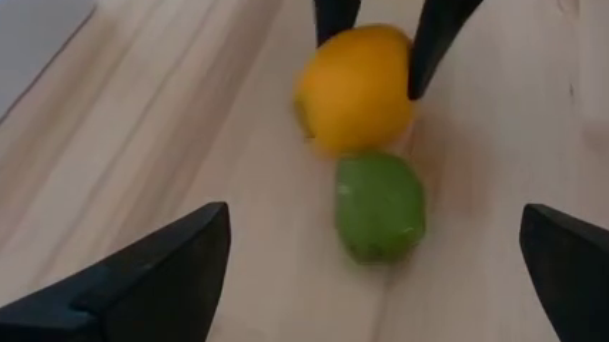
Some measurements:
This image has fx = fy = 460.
Prompt: Checking: how far is the point at [535, 265] from my camera right now in centimetres? Number only.
Response: 9.9

Prompt: How far from the camera would you say the point at [124, 227] is in centimetres? Number only.
Response: 25.2

Prompt: i need the depth for the point at [535, 43]
(in centimetres) Number only.
Response: 28.6

Prompt: Is the distance from the camera to the point at [518, 53] smaller than the distance from the camera to the point at [495, 191]? Yes or no?
Response: no

Prompt: What's the depth to the point at [452, 113] in centimetres? Number only.
Response: 26.5

